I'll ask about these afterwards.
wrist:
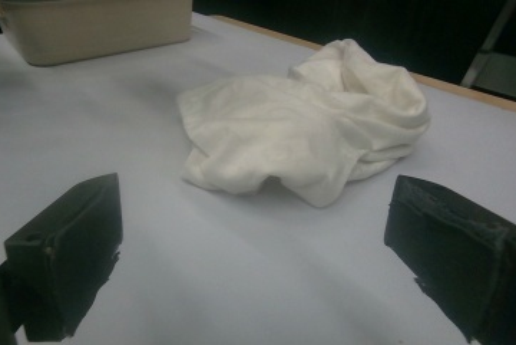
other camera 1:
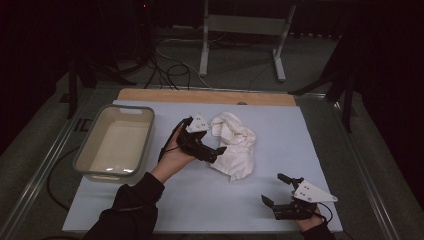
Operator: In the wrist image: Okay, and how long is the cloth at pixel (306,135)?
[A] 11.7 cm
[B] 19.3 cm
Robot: B
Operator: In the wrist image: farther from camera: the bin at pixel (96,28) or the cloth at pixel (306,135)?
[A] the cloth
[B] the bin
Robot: B
